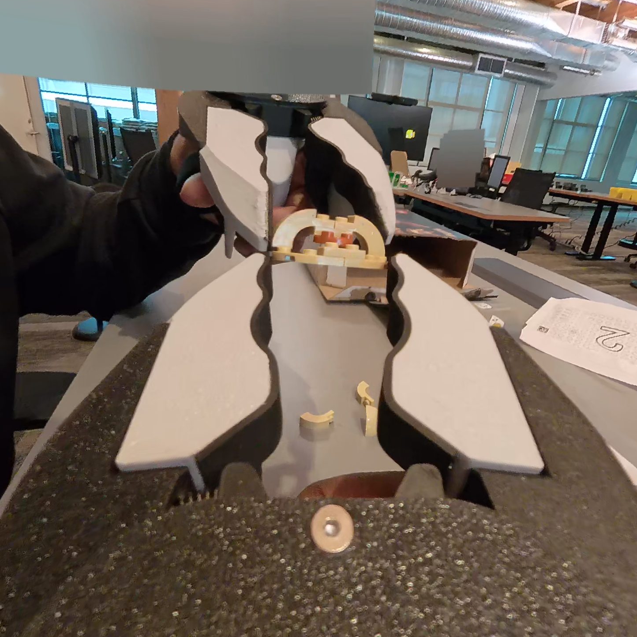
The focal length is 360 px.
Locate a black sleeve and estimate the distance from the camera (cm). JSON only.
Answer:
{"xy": [91, 226], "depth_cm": 33.1}

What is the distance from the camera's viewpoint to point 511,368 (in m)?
0.080

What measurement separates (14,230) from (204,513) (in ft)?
1.199

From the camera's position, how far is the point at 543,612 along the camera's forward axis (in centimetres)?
4.6

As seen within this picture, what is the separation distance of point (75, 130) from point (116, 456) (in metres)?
1.994

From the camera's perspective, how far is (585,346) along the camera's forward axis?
406 mm

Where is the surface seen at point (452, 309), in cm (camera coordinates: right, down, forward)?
(3.7, -0.3, 9.7)

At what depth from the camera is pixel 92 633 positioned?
0.045 metres

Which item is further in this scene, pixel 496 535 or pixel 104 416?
pixel 104 416

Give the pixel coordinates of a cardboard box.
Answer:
(434,259)

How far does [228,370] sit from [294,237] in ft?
0.219

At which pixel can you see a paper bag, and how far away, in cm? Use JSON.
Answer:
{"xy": [613, 346], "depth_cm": 40.7}

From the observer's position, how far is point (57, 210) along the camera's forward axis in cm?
32.6

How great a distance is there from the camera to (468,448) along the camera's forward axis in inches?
2.61

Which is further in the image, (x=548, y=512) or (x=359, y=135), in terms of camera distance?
(x=359, y=135)

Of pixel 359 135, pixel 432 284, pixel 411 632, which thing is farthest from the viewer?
pixel 359 135

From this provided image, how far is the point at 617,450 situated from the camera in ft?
0.899

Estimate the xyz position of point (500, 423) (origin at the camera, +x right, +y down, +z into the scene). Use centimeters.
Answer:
(3.6, 2.0, 7.0)

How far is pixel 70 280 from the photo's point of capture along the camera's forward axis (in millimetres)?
356

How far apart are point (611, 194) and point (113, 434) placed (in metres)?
5.150
